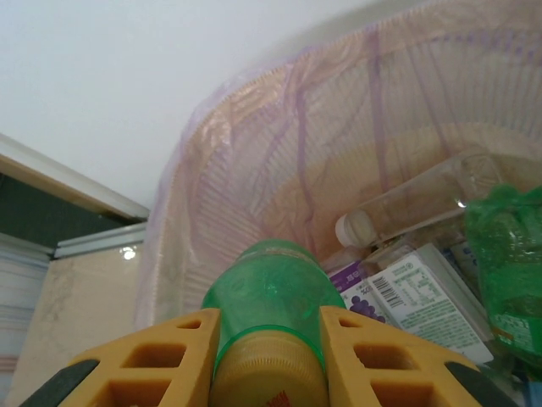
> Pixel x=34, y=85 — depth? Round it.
44 cm
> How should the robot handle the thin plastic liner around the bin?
Gently, without snagging or tearing it.
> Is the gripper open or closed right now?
The gripper is partly open, with its yellow fingers on either side of a green bottle.
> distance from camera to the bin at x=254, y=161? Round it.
25 cm
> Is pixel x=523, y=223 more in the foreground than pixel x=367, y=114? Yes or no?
Yes
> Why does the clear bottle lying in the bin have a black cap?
The cap on that clear bottle is actually white, not black.
